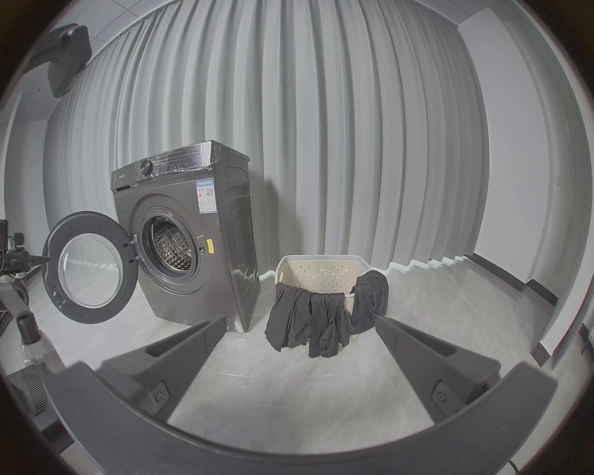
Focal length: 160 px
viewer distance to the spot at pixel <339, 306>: 52 centimeters
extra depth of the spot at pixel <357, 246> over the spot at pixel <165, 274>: 56 centimeters
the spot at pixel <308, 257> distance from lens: 76 centimeters
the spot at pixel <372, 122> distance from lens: 85 centimeters
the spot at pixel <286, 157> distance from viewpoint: 95 centimeters
